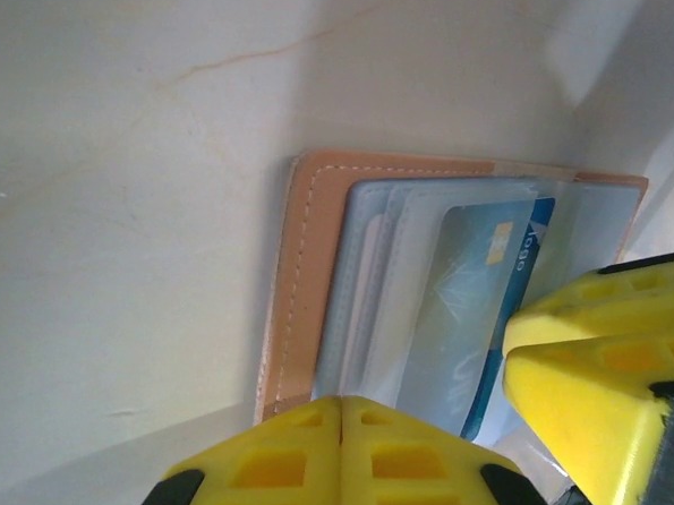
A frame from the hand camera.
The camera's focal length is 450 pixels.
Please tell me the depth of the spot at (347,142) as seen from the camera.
about 83 mm
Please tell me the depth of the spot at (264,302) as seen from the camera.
about 86 mm
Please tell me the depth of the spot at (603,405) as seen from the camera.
about 91 mm
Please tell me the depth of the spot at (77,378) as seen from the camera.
about 69 mm
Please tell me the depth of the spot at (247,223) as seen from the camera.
about 77 mm
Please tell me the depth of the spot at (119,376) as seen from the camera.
about 73 mm
